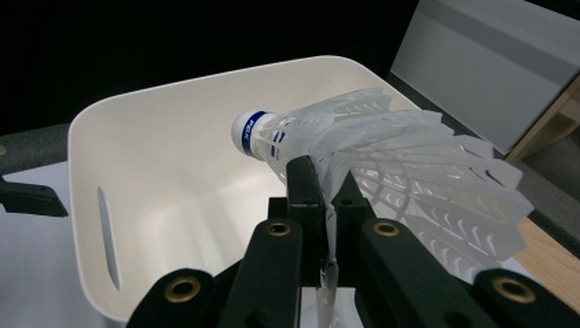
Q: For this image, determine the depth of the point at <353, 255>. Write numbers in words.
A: eight centimetres
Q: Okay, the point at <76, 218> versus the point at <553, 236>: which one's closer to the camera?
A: the point at <76, 218>
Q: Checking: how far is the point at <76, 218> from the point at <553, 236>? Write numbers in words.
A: one hundred forty-nine centimetres
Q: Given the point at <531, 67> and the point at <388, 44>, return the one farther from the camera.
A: the point at <388, 44>
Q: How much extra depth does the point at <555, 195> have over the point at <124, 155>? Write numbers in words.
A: one hundred centimetres
